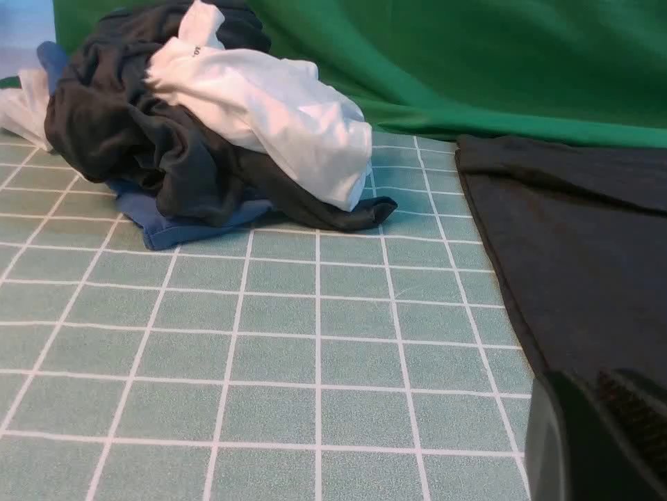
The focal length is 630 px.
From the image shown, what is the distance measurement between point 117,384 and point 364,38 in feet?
1.286

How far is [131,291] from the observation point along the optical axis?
38.0 centimetres

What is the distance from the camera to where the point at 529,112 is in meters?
0.616

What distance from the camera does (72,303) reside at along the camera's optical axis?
14.41 inches

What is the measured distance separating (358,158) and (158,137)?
0.131 metres

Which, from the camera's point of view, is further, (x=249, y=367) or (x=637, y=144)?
(x=637, y=144)

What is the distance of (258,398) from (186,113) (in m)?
0.195

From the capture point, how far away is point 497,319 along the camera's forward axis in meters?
0.389

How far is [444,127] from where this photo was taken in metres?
0.612

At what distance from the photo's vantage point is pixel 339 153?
0.419 metres

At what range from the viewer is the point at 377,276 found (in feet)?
1.371

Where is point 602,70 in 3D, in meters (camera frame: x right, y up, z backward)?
(0.253, 0.170, -0.592)

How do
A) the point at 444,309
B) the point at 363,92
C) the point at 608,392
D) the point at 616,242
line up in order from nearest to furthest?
the point at 608,392 → the point at 444,309 → the point at 616,242 → the point at 363,92

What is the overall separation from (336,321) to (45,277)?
0.178m

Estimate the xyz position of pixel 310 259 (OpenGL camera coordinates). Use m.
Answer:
(-0.016, -0.006, -0.427)

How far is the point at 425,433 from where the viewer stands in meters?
0.306

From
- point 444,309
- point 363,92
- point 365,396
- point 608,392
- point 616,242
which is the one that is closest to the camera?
point 608,392

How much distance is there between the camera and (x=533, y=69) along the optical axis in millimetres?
592

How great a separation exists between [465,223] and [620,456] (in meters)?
0.410

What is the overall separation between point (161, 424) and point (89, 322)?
0.089 meters

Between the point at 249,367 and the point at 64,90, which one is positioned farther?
the point at 64,90

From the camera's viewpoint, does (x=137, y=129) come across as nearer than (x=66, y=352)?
No

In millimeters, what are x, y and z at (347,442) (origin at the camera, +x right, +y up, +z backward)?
(6, -91, -298)
